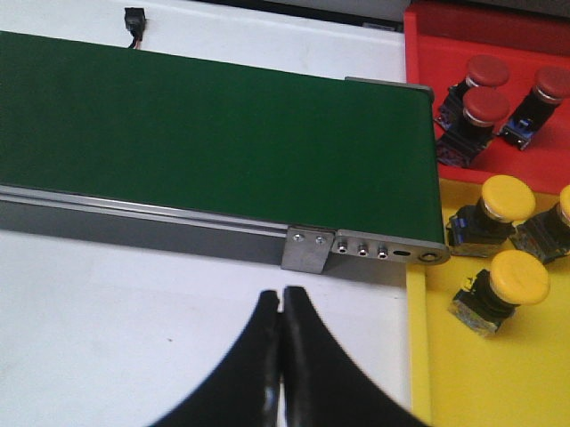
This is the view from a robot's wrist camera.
Prompt: Verify: point x=340, y=210 has smaller depth from the camera than point x=30, y=41. Return JSON.
Response: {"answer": true}

Prompt: Determine whether point x=218, y=225 is positioned at a distance of less than 73 cm from the camera. Return JSON.
Response: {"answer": true}

Prompt: Given point x=146, y=106 and point x=109, y=36, return the one farther from the camera. Return JSON.
Response: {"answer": "point x=109, y=36"}

Prompt: What distance separates point x=169, y=178 from point x=30, y=41? [centimeters] Return JSON.
Response: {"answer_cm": 18.5}

Prompt: I want to know how far point x=218, y=225 is from point x=205, y=317. [centimeters] Return JSON.
Response: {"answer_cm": 7.7}

Prompt: Let me know whether point x=169, y=178 is farther from the camera than 10 cm. Return JSON.
Response: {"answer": true}

